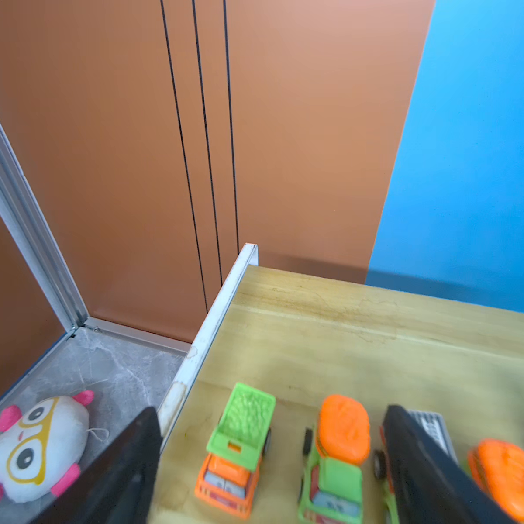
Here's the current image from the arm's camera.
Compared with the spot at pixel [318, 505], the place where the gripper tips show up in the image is higher.
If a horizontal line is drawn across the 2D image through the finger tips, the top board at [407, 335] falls above it.
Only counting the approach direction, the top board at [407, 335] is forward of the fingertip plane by 12.3 cm.
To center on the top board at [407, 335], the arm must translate right.
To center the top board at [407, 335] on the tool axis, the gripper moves 10.6 cm right and 7.1 cm down.
